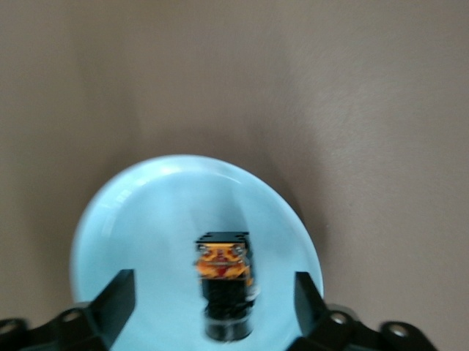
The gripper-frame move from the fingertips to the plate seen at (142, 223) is six centimetres left, two centimetres up and five centimetres forward.
